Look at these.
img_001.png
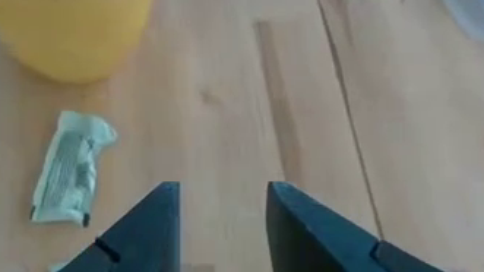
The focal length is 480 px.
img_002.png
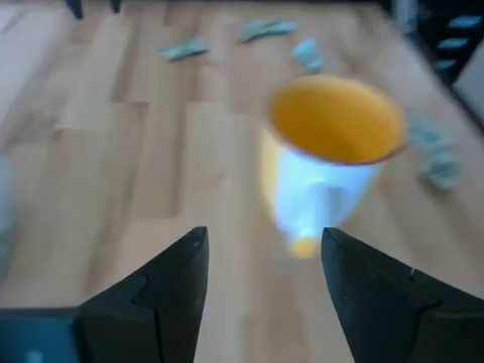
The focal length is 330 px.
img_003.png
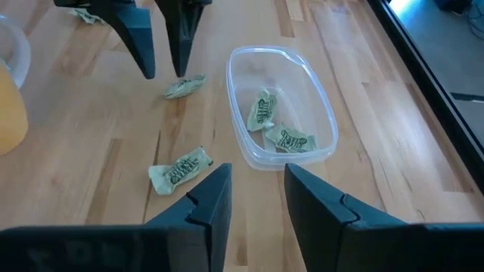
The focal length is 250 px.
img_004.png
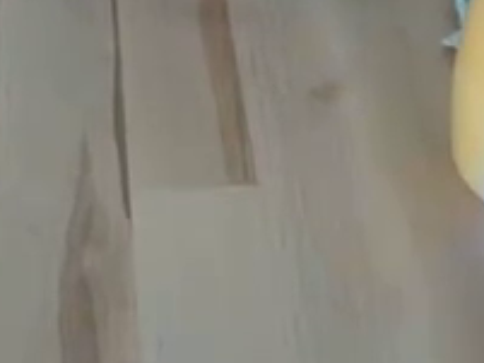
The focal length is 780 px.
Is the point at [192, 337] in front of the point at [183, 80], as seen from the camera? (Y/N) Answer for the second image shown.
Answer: Y
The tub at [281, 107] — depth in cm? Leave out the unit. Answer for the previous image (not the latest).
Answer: 29.7
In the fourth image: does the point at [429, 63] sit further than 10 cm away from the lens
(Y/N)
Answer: Y
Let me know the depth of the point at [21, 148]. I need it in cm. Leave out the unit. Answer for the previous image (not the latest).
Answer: 21.8
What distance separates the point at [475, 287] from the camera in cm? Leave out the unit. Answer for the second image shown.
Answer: 24.3
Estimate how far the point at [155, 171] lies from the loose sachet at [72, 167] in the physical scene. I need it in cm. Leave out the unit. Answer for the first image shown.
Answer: 4.2
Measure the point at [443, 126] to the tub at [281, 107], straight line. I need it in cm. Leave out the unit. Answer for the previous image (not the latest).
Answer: 22.4
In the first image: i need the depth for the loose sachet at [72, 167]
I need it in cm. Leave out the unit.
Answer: 22.8
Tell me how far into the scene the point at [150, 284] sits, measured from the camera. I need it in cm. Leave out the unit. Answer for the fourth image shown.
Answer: 24.4
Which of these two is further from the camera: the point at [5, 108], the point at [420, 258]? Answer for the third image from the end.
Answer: point at [5, 108]
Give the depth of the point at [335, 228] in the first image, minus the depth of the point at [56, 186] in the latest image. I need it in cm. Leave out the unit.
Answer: -18.1
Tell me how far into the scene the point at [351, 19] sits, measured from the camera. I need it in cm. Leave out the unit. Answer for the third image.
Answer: 45.0
